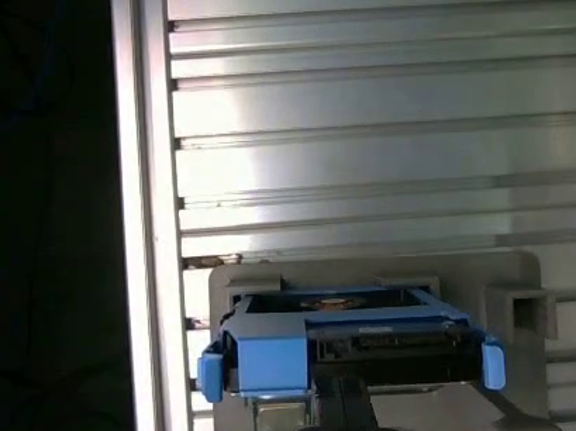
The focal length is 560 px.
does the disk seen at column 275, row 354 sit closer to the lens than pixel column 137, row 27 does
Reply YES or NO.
YES
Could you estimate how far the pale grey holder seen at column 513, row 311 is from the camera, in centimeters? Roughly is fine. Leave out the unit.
33
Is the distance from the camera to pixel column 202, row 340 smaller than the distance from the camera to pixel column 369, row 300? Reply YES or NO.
NO
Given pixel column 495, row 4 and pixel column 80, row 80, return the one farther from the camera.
pixel column 80, row 80
